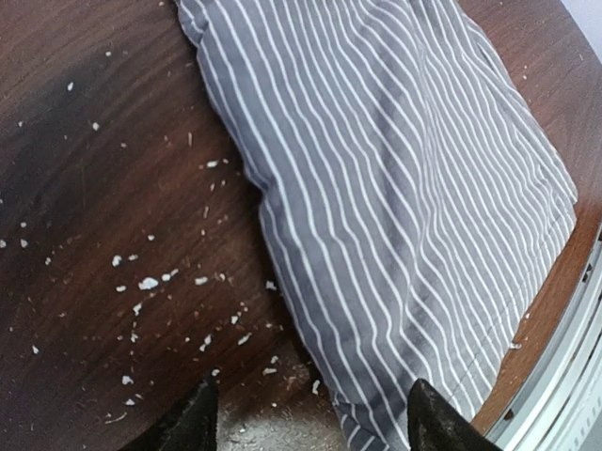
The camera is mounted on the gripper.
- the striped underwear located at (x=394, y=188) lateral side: right
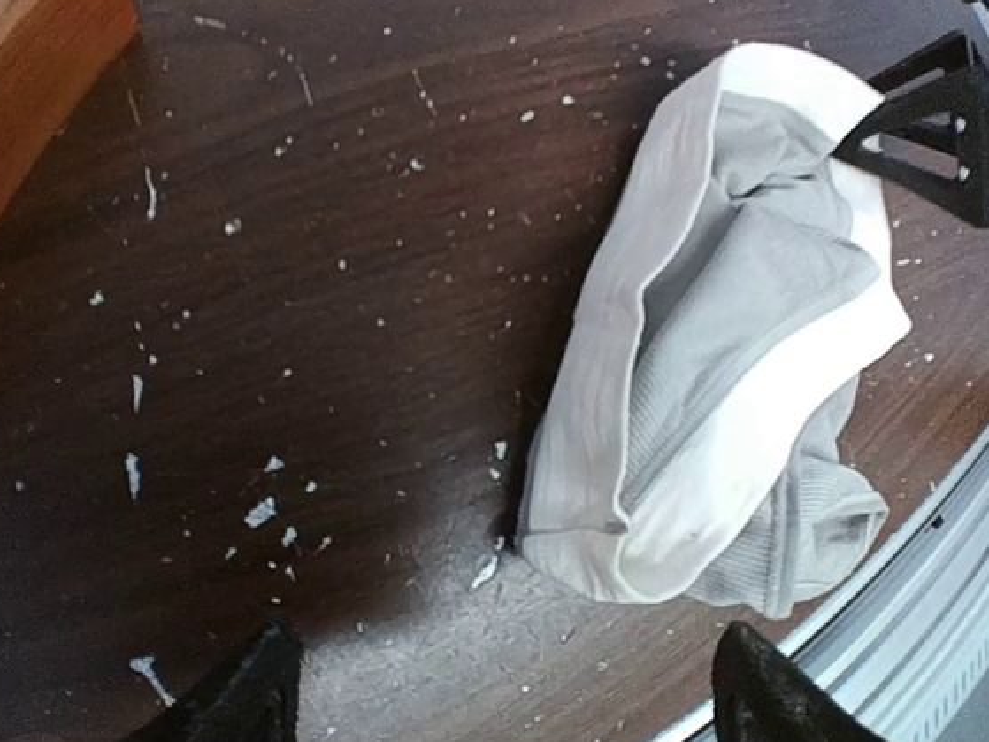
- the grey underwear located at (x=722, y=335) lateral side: right
